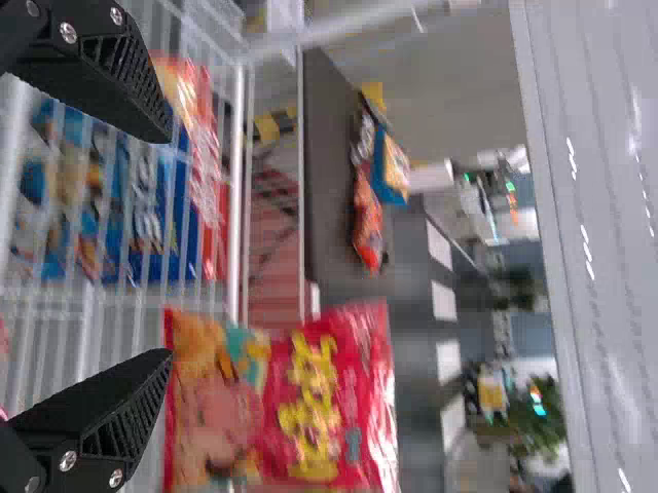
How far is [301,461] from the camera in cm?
34.9

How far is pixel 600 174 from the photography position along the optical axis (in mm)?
326

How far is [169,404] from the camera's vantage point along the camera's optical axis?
373mm

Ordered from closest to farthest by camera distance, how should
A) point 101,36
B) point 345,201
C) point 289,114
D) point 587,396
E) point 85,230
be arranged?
point 101,36
point 587,396
point 85,230
point 345,201
point 289,114

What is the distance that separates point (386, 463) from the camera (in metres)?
0.364

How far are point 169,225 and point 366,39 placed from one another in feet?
4.765

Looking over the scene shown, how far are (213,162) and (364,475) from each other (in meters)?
0.382

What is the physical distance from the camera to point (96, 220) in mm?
440

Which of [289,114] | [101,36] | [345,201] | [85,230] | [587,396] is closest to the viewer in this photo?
[101,36]

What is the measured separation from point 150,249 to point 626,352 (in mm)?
455

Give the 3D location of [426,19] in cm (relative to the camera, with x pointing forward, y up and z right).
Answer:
(151.5, 85.2, 34.9)

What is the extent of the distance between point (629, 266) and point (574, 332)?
0.064 metres

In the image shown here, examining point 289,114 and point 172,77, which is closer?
point 172,77

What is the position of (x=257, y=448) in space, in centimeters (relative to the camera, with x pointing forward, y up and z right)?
(35.0, -17.8, -6.6)

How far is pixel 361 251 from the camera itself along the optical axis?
1290mm

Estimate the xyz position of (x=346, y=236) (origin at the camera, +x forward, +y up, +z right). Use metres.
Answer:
(1.283, 0.023, 0.042)

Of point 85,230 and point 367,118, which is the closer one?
point 85,230

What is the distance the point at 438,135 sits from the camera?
1.960 meters

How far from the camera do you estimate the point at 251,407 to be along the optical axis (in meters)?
0.353

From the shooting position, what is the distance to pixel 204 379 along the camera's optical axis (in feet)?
1.189

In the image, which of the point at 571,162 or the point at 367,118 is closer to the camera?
the point at 571,162

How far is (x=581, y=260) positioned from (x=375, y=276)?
1141 millimetres

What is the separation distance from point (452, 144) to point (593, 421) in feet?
6.210
